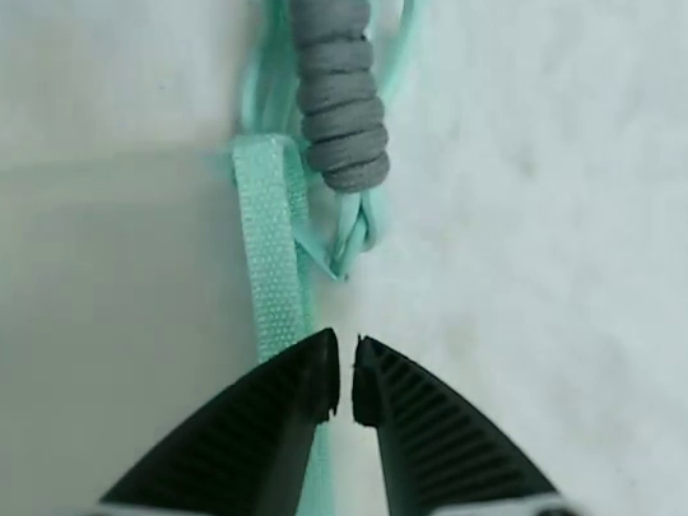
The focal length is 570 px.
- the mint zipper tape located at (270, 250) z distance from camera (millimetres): 139
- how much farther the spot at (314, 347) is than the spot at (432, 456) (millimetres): 32
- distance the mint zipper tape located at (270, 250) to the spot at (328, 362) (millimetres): 31
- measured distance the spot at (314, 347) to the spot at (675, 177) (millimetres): 105
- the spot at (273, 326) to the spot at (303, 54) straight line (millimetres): 62
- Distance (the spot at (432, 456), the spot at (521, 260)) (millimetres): 74
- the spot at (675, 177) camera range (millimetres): 148
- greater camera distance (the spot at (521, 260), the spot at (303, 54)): spot at (521, 260)
